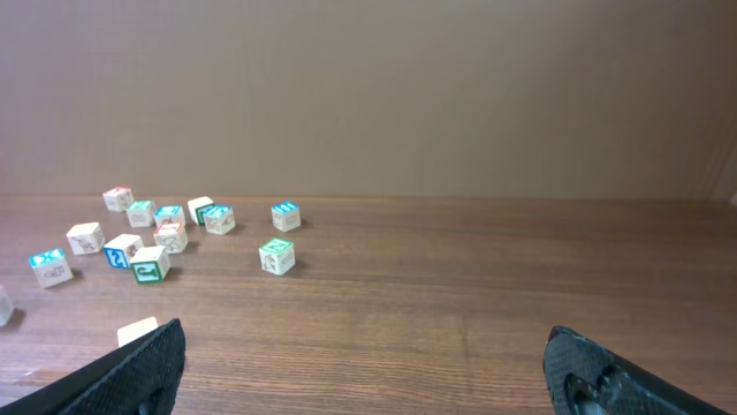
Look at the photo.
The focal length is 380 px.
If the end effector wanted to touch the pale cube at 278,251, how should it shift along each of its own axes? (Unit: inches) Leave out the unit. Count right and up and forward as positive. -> [-4, -6, 11]
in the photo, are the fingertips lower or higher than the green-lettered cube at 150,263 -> Lower
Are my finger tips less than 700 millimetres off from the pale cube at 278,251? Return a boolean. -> True
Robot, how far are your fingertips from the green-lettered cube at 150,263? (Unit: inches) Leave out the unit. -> 16
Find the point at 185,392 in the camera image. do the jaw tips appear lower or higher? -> Higher
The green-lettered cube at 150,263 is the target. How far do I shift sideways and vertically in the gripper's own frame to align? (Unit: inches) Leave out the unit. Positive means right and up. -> [-10, -6]
